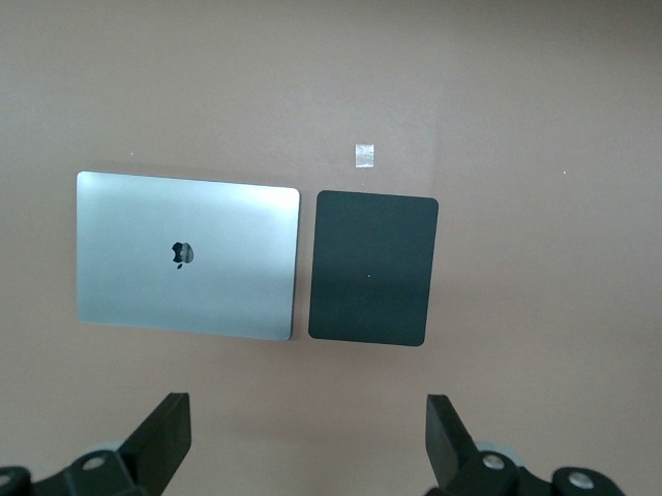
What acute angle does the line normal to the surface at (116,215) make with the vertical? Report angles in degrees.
1
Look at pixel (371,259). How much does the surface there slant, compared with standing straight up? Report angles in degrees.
90
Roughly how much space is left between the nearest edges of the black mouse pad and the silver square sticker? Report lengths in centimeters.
3
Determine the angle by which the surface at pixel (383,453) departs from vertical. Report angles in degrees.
90
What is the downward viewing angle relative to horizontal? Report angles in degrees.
83
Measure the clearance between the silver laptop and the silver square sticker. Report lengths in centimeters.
9
